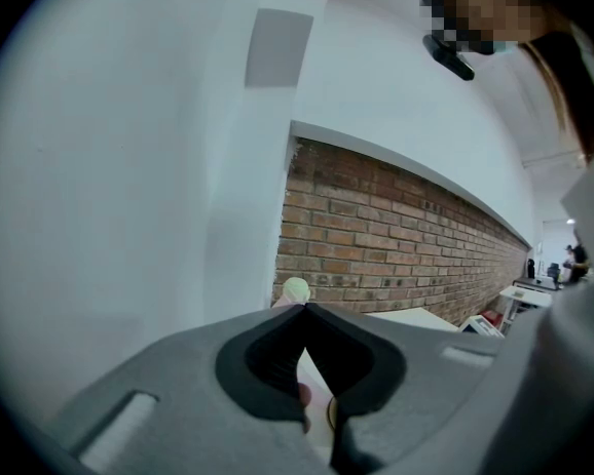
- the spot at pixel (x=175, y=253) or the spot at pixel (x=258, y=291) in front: The spot at pixel (x=175, y=253).
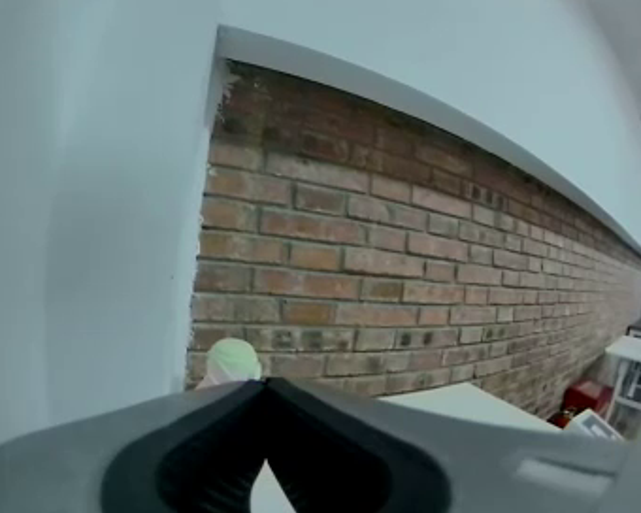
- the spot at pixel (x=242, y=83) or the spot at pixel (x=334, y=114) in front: The spot at pixel (x=242, y=83).
